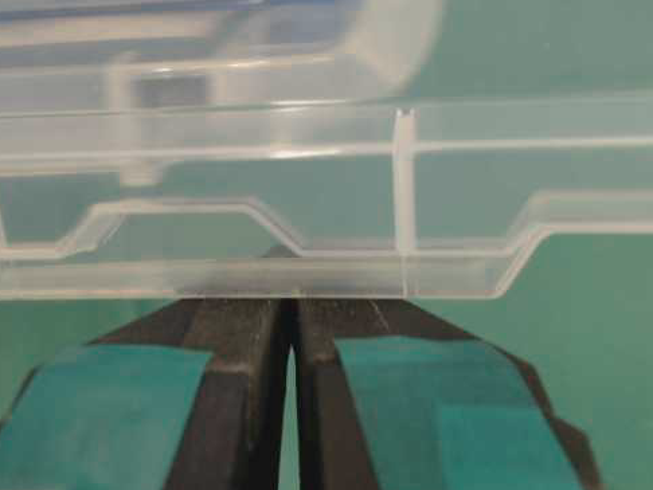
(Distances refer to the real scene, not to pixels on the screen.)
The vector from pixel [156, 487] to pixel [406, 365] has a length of three centimetres.
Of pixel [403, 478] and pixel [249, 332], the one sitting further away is pixel [249, 332].
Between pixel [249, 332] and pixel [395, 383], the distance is two centimetres.
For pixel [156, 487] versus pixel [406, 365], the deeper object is pixel [406, 365].
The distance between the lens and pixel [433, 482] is seven centimetres.
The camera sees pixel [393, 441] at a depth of seven centimetres.
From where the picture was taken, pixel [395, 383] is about eight centimetres away.
